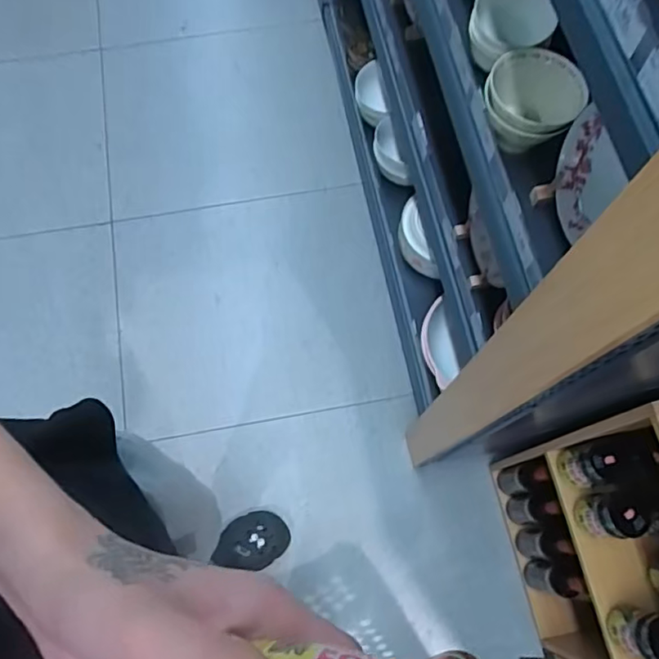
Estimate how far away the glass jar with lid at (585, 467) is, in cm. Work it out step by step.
Edges: (558, 462), (619, 462)
Physical size ≈ 10.1 cm
Apparent size = 619 - 558 = 61 px
Focal length ≈ 580 px
Distance = focal length * physical size / apparent size = 580 * 10.1 / 61 = 96.0 cm
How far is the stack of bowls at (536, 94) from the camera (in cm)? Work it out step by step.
Edges: (521, 48), (521, 153)
Physical size ≈ 14.1 cm
Apparent size = 153 - 48 = 105 px
Distance = focal length * physical size / apparent size = 580 * 14.1 / 105 = 77.9 cm
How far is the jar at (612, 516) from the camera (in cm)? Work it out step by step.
Edges: (573, 511), (652, 521)
Physical size ≈ 12.6 cm
Apparent size = sqrt((652 - 573)^2 + (521 - 511)^2) = 80 px
Distance = focal length * physical size / apparent size = 580 * 12.6 / 80 = 91.3 cm
